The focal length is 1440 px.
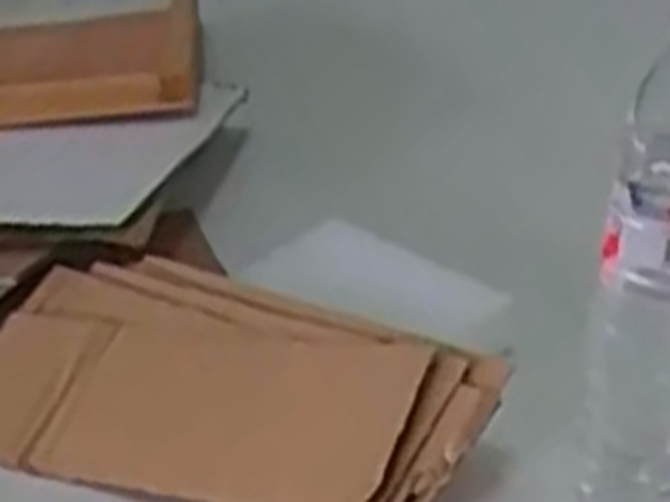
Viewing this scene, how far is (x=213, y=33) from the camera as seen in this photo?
99.3 centimetres

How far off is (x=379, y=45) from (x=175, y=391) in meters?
0.624

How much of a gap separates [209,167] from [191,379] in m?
0.234

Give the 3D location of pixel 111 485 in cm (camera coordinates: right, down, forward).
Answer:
(-9.6, 10.1, 63.2)

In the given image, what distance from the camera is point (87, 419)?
0.674m

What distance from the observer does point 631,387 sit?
0.556 m

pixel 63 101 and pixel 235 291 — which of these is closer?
pixel 235 291

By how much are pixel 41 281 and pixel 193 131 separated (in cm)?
17.3

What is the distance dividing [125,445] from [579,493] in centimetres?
20.8

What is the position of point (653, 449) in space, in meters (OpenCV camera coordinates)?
(0.128, 0.080, 0.572)

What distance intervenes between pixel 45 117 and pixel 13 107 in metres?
0.036

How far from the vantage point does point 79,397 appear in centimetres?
67.6

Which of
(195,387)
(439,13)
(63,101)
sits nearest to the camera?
(195,387)

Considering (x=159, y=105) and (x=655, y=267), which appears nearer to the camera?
(x=655, y=267)

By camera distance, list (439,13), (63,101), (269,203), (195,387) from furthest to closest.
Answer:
1. (439,13)
2. (269,203)
3. (63,101)
4. (195,387)

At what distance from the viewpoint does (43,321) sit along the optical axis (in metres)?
0.704

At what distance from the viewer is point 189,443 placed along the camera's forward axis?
644mm

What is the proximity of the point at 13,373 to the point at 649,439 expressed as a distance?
0.293 m

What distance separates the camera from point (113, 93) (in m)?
0.815

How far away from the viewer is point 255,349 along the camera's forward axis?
0.648m

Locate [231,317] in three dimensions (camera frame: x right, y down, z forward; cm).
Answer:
(-4.7, 3.0, 66.3)

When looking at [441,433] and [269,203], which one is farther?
[269,203]

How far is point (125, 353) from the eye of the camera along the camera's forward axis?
682mm
